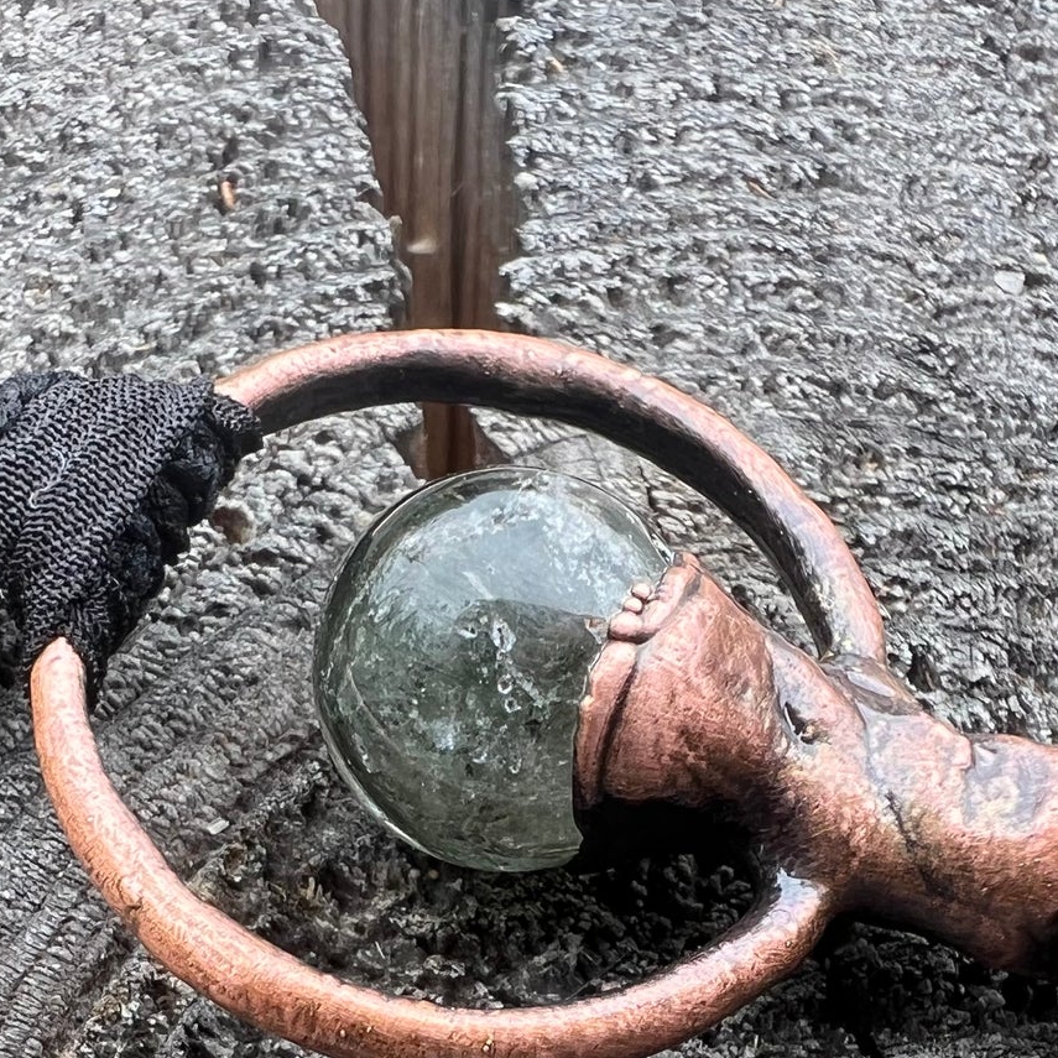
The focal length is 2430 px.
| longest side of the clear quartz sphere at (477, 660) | 0.7 inches. |
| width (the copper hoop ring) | 1.5 inches. |
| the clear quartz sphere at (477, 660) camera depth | 4.6 inches. |
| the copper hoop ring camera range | 4.3 inches. |
